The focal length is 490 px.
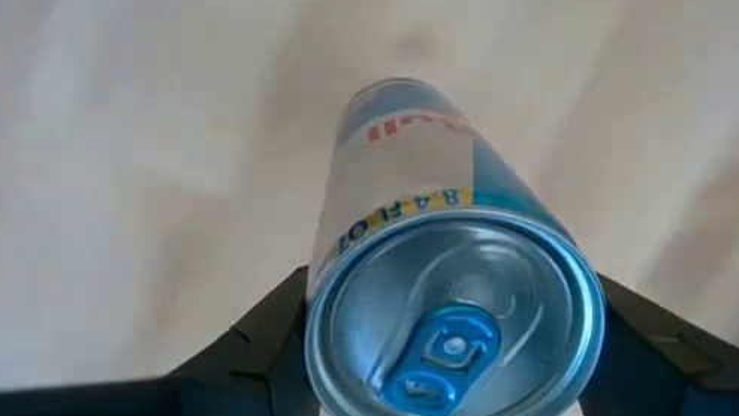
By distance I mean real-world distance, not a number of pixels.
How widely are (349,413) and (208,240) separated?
0.177 metres

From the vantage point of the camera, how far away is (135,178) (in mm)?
233

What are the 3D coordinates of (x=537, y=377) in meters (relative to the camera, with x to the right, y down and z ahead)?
(0.030, 0.031, 0.085)

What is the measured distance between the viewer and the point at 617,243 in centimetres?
26.6

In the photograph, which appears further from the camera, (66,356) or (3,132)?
(66,356)

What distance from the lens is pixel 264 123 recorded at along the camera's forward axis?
23.2 cm

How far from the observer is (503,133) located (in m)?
0.243

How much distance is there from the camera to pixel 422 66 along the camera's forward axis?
23.1 cm

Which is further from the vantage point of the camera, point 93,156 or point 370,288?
point 93,156

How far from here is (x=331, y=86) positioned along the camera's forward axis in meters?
0.230

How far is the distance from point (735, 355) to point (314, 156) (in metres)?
0.195

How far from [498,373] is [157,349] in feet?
0.726

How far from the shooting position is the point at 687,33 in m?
0.238

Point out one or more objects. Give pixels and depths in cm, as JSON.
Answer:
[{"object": "slim silver-blue can", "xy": [449, 328], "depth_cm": 7.9}]

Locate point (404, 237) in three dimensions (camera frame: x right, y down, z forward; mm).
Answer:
(6, 5, 78)

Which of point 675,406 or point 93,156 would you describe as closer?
point 675,406

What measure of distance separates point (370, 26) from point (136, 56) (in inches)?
4.11

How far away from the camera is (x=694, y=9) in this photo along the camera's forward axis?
23.6 cm
